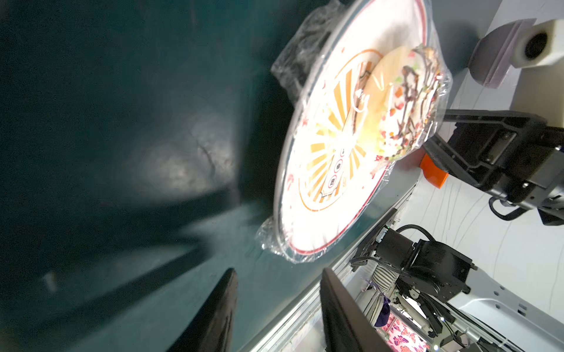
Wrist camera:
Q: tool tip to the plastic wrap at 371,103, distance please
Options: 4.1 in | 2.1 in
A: 4.1 in
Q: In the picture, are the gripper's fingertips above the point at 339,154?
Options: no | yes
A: no
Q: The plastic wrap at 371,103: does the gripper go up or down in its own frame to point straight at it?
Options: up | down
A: up
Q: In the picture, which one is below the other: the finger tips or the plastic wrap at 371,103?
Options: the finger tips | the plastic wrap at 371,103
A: the finger tips
